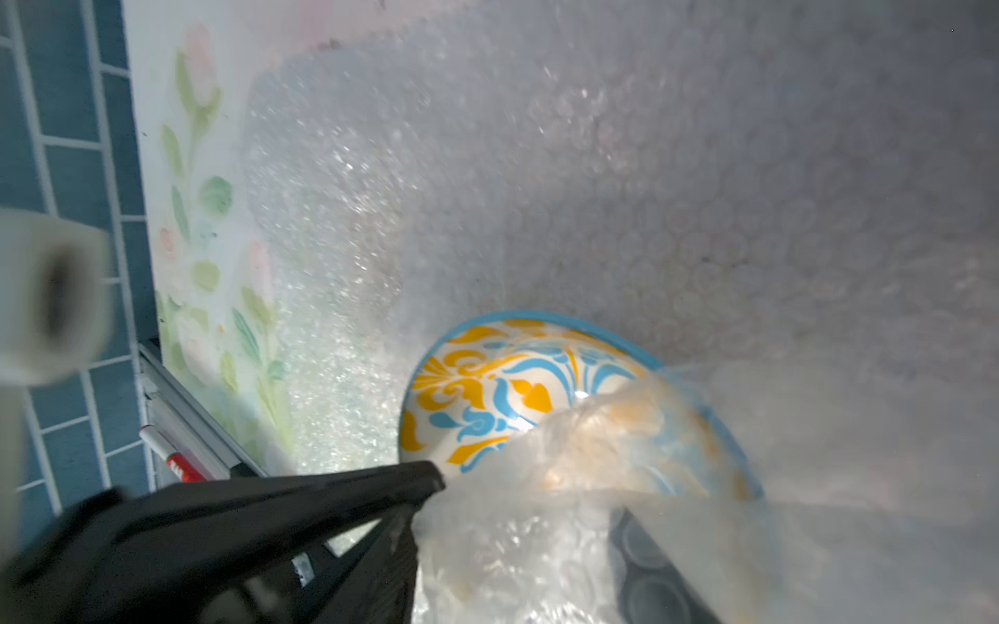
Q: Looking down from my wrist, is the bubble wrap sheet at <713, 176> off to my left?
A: Nope.
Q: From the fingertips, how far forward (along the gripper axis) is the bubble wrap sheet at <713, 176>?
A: Approximately 5.7 cm.
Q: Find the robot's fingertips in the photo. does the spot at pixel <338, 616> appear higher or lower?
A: Lower.
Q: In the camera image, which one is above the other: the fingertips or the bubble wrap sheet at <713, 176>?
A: The bubble wrap sheet at <713, 176>.
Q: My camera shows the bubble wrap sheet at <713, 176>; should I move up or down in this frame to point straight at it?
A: Up.
